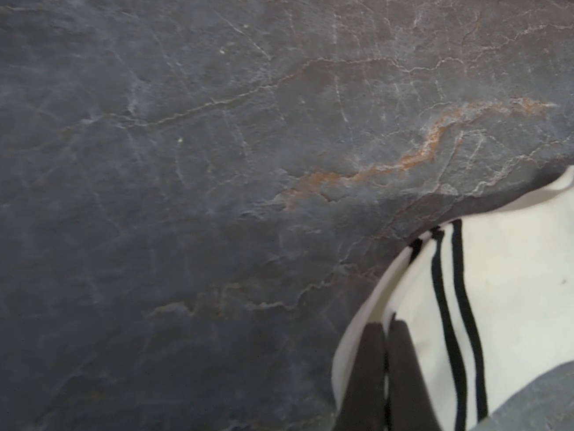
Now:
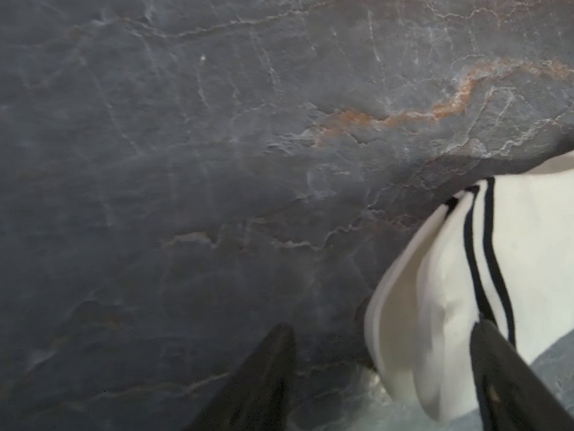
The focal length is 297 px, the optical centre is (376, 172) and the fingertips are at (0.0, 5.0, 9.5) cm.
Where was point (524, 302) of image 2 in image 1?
[496, 341]
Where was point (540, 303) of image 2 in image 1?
[514, 341]
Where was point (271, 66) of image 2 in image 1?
[244, 139]
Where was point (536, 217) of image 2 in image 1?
[509, 259]
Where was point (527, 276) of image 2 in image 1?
[500, 315]
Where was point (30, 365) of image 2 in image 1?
out of view
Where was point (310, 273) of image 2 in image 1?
[284, 332]
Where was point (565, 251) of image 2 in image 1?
[543, 287]
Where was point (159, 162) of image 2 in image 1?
[140, 240]
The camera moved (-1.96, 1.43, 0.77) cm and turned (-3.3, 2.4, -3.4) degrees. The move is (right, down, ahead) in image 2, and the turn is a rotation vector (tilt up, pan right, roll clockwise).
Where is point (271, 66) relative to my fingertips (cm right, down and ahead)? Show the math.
Match in image 1: (244, 139)
Lens distortion: small, but non-square pixels can throw off triangulation
Estimated depth ≈ 11.1 cm
Right of the camera ≈ -3.9 cm
Down from the camera ≈ -3.7 cm
Offset = (right, down, depth) - fingertips = (-3.9, -3.7, 11.1) - (0.0, 5.0, 9.5) = (-3.9, -8.7, 1.6) cm
Is that point where the fingertips would close? no
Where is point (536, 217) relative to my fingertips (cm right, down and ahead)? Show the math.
Match in image 1: (509, 259)
Lens distortion: small
Corrected for the turn = (509, 259) rotated by (3.3, -2.4, 3.4) degrees = (488, 246)
Parallax in x = 488 - 536 = -48 px
Pixels from centre = 488 - 376 = 112 px
Depth = (focal length * move right - pixels from centre * move ahead) / parallax = (297 * (-1.96) - 112 * 0.77) / (-48) = (-582.12 - 86.24) / (-48) = -668.36 / (-48) = 13.9 cm
Right of the camera = (x - centre x) * depth / focal length = (536 - 376) * 13.9 / 297 = 7.5 cm
Down from the camera = (y - centre y) * depth / focal length = (217 - 172) * 13.9 / 297 = 2.1 cm
Offset = (right, down, depth) - fingertips = (7.5, 2.1, 13.9) - (0.0, 5.0, 9.5) = (7.5, -2.9, 4.4) cm
Is that point where the fingertips would close? no
